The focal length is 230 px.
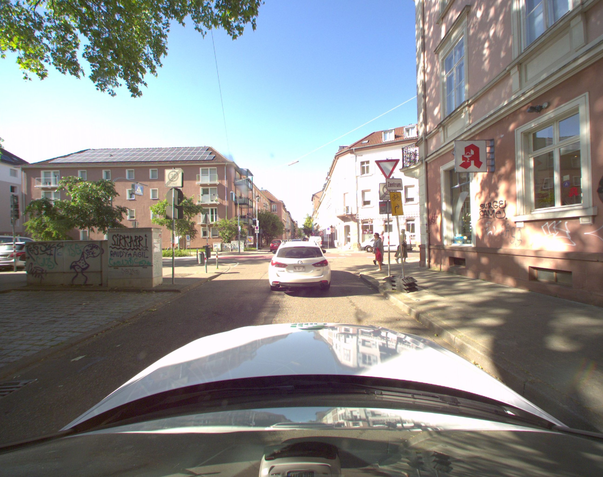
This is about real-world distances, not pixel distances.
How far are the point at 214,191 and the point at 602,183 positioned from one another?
3394cm

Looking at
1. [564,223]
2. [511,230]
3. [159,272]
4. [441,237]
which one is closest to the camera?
[564,223]

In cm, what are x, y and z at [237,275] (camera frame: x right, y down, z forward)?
(-289, 162, 954)

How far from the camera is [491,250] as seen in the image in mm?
5899

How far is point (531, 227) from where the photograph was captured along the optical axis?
4927 millimetres

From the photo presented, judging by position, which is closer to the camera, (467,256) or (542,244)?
(542,244)

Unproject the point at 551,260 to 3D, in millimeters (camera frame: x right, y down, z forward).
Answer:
(4896, 457, 4498)

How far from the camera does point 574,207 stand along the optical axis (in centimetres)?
425

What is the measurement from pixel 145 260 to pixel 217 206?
26154 mm

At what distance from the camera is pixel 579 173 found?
13.3 feet

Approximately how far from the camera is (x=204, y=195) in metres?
32.0

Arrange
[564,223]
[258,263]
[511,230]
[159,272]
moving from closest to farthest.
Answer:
[564,223] < [511,230] < [159,272] < [258,263]

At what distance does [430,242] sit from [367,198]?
19.2m

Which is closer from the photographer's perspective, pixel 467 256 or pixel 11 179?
pixel 467 256

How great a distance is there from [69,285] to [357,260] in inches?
521

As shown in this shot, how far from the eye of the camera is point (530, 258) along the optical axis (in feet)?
16.1

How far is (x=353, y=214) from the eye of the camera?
2764cm

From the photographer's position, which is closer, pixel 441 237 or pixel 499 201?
pixel 499 201

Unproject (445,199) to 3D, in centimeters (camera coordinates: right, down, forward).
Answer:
(491, -133, 795)

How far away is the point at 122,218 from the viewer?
1356cm

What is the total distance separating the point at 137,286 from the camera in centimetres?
711

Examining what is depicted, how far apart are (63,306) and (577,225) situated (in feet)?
35.7

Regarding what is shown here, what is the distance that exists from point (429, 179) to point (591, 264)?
563 centimetres
